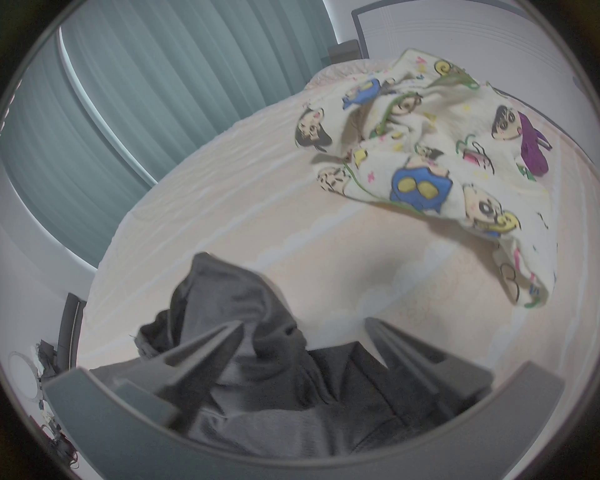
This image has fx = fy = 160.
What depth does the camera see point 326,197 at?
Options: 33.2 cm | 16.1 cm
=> 16.1 cm
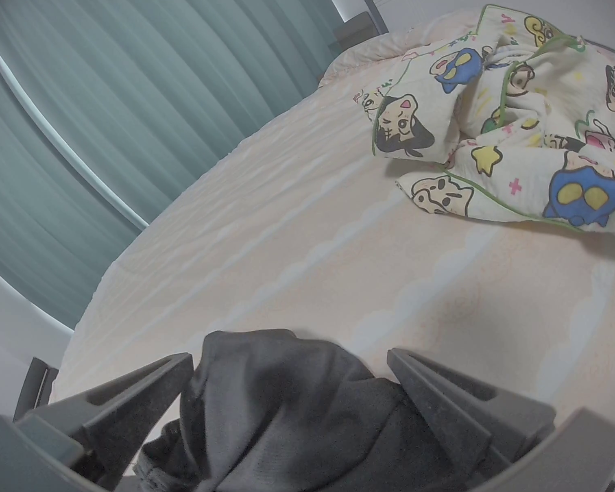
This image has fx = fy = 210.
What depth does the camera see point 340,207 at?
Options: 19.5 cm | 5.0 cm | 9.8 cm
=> 19.5 cm
